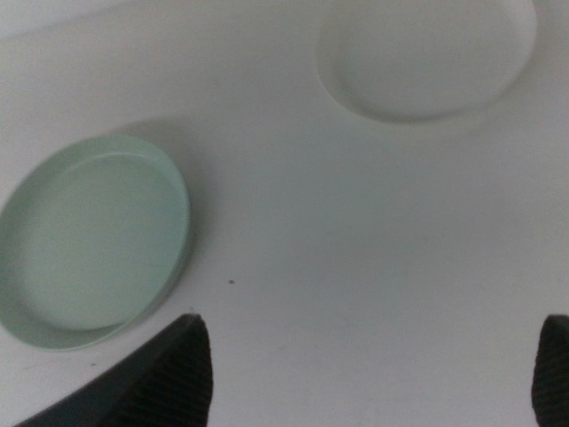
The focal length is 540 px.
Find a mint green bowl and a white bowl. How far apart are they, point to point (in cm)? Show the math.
Mint green bowl: pixel (88, 241), depth ≈ 46.8 cm
White bowl: pixel (429, 53), depth ≈ 46.3 cm
Offset across the image ≈ 33.7 cm
Depth offset = 46.8 - 46.3 = 0.5 cm
Distance = sqrt(offset across the image^2 + depth offset^2) = sqrt(33.7^2 + 0.5^2) = 33.7 cm
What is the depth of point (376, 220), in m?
0.417
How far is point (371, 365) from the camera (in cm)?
37.6
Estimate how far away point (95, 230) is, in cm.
47.1
